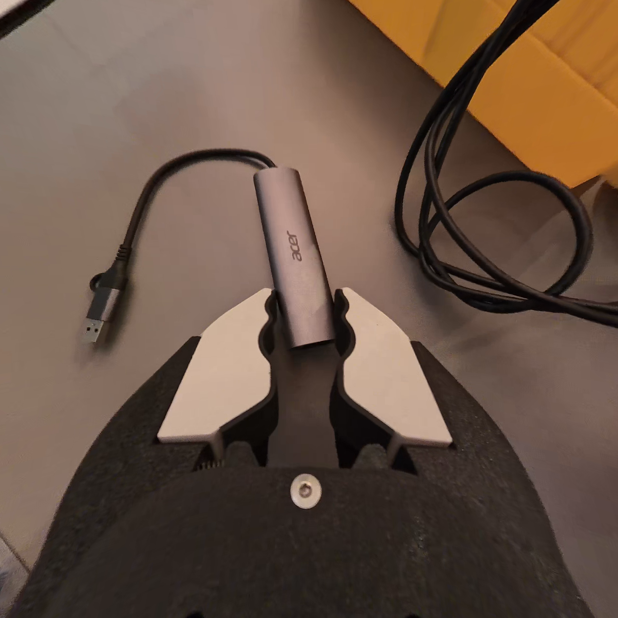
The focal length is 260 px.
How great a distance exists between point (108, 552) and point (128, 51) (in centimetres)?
28.5

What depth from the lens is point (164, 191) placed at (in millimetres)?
170

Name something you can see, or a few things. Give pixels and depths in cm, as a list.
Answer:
- silver plug (99, 318): 14.6 cm
- short black lead (162, 172): 16.6 cm
- grey table (201, 99): 18.2 cm
- yellow cardboard box (536, 99): 14.6 cm
- slim grey metal USB hub (293, 253): 14.5 cm

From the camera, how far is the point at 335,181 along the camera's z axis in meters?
0.17

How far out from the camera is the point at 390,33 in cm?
18.5

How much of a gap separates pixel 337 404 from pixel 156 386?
2.04 inches

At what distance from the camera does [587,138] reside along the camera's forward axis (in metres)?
0.14

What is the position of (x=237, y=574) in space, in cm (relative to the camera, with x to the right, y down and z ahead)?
(-1.1, 4.1, 4.0)

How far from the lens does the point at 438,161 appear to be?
127 millimetres

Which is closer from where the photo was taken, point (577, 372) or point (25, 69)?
point (577, 372)

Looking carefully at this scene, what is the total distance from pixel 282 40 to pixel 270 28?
0.043ft

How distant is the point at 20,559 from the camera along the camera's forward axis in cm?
13.6

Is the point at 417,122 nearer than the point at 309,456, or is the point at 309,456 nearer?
the point at 309,456

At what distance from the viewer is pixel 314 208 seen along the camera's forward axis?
0.559 ft

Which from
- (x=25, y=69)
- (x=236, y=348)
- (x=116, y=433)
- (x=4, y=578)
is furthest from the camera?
(x=25, y=69)

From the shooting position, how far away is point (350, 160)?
0.18m

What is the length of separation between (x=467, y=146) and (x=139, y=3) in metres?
0.26

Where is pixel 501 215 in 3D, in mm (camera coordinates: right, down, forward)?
(127, -62, 171)
